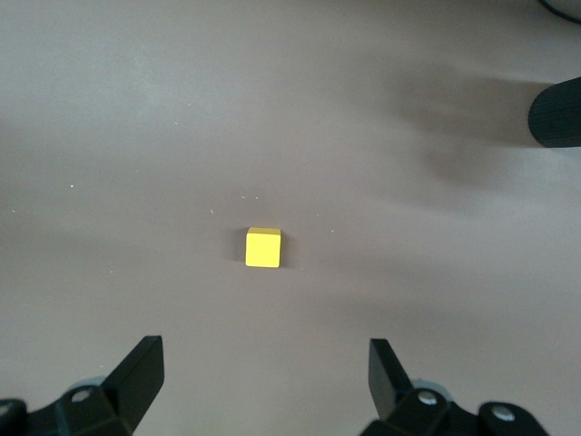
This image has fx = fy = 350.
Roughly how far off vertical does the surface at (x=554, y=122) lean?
9°

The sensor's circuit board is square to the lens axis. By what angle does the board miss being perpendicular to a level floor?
81°

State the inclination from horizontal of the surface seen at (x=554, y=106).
83°

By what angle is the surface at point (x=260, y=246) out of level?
3°

